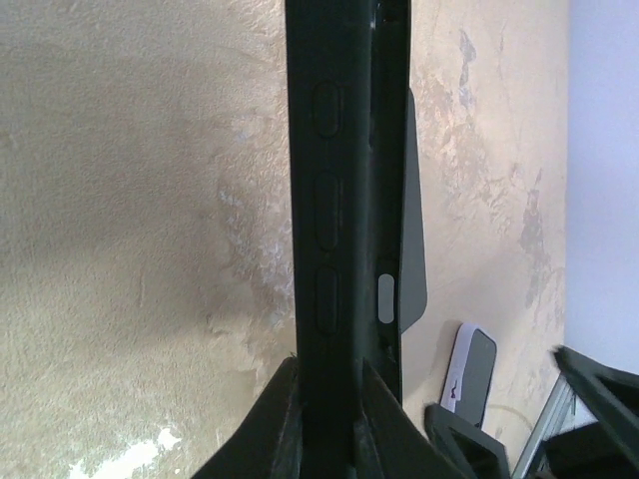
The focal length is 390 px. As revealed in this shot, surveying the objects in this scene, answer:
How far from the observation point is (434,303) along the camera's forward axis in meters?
0.29

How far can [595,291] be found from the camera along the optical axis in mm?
669

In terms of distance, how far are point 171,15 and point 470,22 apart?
26.2 centimetres

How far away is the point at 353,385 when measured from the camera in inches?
2.81

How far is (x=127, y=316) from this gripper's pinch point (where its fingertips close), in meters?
0.07

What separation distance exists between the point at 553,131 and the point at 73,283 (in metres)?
0.58

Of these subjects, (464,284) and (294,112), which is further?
(464,284)

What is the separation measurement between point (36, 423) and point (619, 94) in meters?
0.76

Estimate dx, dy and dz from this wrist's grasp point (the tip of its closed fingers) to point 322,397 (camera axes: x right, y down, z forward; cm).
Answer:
(-0.1, -0.5, -2.3)

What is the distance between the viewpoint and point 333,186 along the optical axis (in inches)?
2.42

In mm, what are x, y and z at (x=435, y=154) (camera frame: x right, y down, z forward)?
(81, -61, 274)

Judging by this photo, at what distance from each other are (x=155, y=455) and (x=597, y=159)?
2.374 feet

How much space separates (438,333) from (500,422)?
0.21 m

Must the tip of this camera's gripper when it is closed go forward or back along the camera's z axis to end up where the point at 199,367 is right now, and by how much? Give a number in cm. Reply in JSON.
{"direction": "forward", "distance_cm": 5.0}

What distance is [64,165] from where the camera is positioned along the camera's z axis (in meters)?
0.11

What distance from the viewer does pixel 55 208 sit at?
0.355 ft

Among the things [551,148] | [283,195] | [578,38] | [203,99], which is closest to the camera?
[203,99]

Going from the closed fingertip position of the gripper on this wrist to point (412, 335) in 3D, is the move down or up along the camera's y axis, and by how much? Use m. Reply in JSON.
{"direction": "down", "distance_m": 0.031}

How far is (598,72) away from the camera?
590 mm

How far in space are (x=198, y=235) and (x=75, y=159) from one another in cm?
4.5

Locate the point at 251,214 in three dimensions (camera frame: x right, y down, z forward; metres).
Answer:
(-0.028, -0.011, 0.158)

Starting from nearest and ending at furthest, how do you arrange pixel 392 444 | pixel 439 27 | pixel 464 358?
pixel 392 444, pixel 439 27, pixel 464 358

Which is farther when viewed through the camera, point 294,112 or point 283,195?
point 283,195

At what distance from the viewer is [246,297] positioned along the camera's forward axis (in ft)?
0.52

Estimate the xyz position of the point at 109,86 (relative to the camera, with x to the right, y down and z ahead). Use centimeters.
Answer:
(-6.4, -4.7, 11.6)

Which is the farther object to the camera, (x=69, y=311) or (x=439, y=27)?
(x=439, y=27)

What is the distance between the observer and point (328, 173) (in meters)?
0.06
